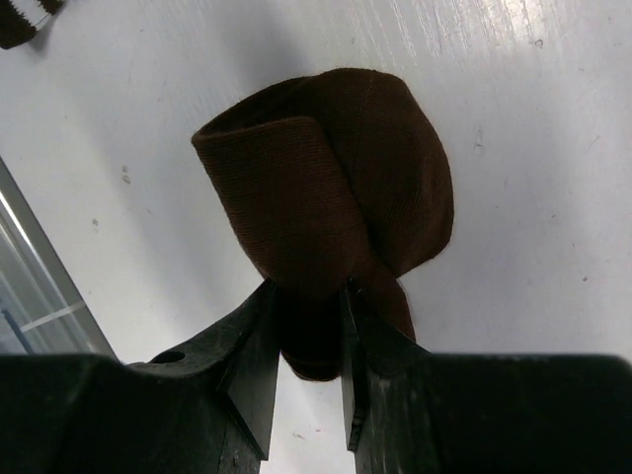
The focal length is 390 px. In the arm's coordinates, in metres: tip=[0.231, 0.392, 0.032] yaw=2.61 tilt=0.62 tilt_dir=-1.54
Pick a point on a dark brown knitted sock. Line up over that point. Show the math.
Dark brown knitted sock: pixel (328, 168)
Going straight down, the gripper lands at: (310, 283)
Error right in the image ≈ 0.010 m
Error up in the image ≈ 0.046 m
Image right, in the arm's axes = (cos(yaw), sin(yaw)) = (cos(2.61), sin(2.61)) = (-0.862, 0.507)
Image up, in the arm's axes = (-sin(yaw), cos(yaw)) = (-0.507, -0.862)
Move = error right × image right + error up × image up = 0.010 × (-0.862, 0.507) + 0.046 × (-0.507, -0.862) = (-0.032, -0.035) m
New position = tip + move = (0.231, 0.392) + (-0.032, -0.035) = (0.199, 0.357) m
Length of the move = √((-0.032)² + (-0.035)²) = 0.047 m
Lined up already (within 0.02 m)? 0.047 ≥ 0.02, so no
